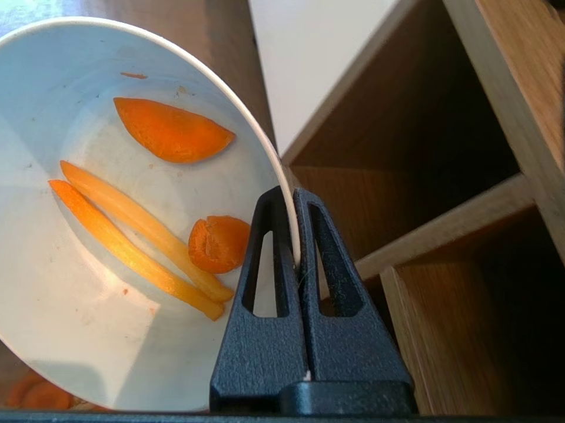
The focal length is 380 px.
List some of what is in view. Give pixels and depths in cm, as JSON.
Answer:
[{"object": "dish", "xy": [58, 235], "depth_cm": 15.3}]

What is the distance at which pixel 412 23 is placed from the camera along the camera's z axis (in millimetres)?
329

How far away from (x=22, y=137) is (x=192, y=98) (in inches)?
2.50

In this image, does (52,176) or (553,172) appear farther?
(553,172)

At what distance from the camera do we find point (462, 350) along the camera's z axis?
340 millimetres

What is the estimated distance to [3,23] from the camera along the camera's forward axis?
0.62m

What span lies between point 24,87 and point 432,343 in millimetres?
340

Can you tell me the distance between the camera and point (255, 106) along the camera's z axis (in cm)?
77.3

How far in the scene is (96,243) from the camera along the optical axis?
16.2 cm

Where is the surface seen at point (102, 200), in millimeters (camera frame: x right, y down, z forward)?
(-77, -5, 157)

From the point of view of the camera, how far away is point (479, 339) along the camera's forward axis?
35.2 centimetres

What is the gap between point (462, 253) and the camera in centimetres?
33.6

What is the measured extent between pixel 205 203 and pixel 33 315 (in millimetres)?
77

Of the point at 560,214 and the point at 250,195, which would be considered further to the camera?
the point at 560,214

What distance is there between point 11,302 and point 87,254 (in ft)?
0.12

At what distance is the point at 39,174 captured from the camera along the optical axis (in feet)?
0.48

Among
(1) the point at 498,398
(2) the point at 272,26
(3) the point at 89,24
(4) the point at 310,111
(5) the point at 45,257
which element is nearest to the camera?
(3) the point at 89,24

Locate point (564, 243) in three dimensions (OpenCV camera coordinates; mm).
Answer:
(139, 16, 194)
